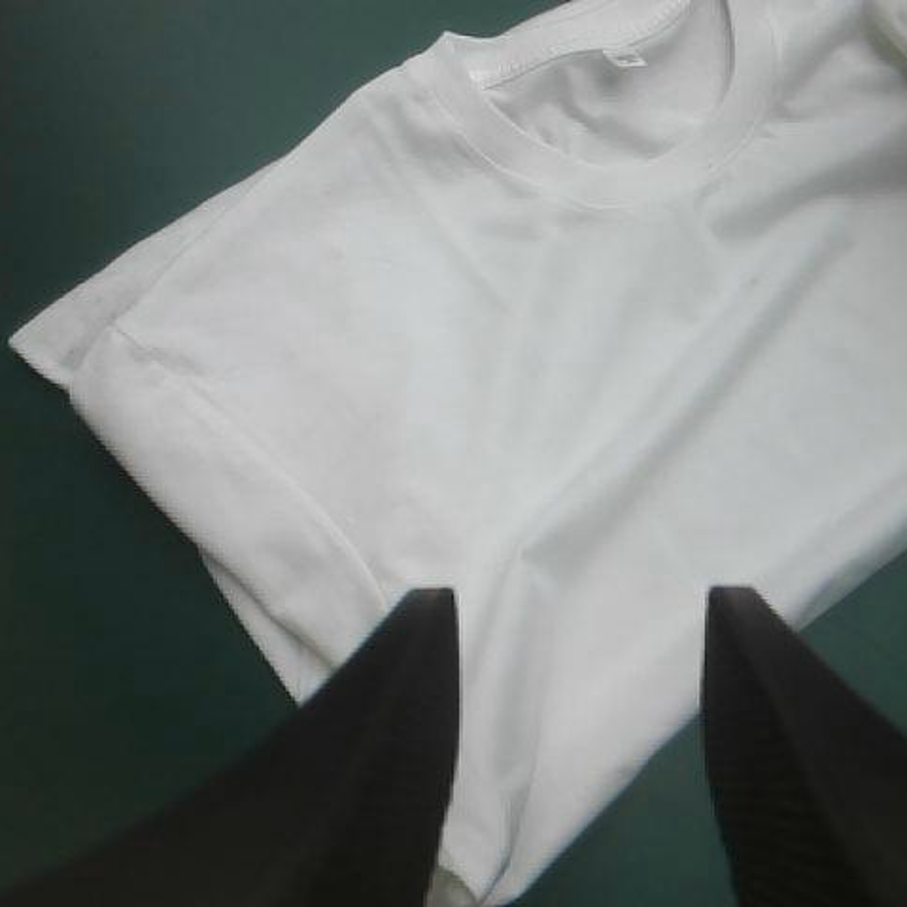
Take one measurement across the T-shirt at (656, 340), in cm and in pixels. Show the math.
True size ≈ 30.9 cm
Opposite edges: (421, 51), (855, 585)
Apparent size = sqrt((855 - 421)^2 + (585 - 51)^2) = 688 px
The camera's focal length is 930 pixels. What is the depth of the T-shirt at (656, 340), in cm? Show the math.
Depth = focal length * true size / apparent size = 930 * 30.9 / 688 = 41.8 cm
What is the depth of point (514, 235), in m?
0.421
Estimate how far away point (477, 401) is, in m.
0.392
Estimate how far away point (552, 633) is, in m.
0.355
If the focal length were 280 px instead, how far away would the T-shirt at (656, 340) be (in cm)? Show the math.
Depth = focal length * true size / apparent size = 280 * 30.9 / 688 = 12.6 cm
